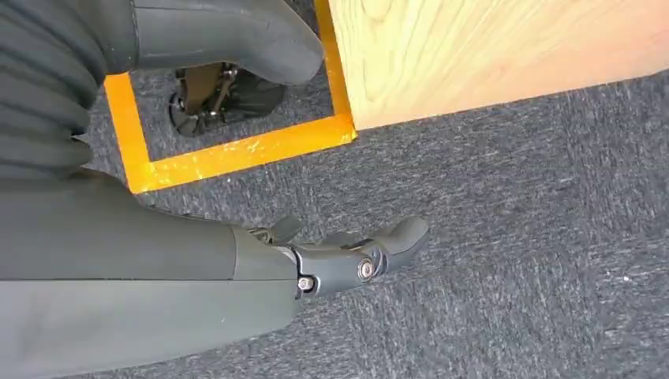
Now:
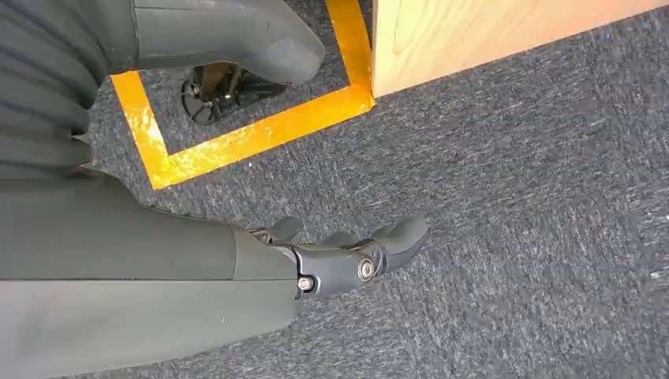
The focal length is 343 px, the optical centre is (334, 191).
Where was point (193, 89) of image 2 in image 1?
[180, 102]
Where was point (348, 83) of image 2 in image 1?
[332, 113]
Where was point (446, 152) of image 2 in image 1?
[420, 191]
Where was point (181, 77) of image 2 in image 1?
[171, 88]
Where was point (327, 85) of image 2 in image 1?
[311, 113]
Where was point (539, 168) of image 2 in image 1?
[507, 217]
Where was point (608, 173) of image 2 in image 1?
[573, 229]
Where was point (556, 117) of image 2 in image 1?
[528, 169]
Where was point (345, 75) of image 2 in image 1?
[330, 105]
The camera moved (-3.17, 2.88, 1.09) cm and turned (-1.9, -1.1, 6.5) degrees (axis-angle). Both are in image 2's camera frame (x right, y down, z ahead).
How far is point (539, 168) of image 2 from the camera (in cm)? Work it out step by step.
Match in image 1: (507, 217)
Lens distortion: small
Without the rotation = (507, 217) rotated by (1.9, 1.1, -6.5) degrees = (516, 186)
Disparity in x = 516 - 539 = -23 px
Pixels from centre = 516 - 334 = 182 px
Depth = (focal length * move right - pixels from centre * move ahead) / disparity = (343 * (-3.17) - 182 * 1.09) / (-23) = (-1087.31 - 198.38) / (-23) = -1285.69 / (-23) = 55.9 cm
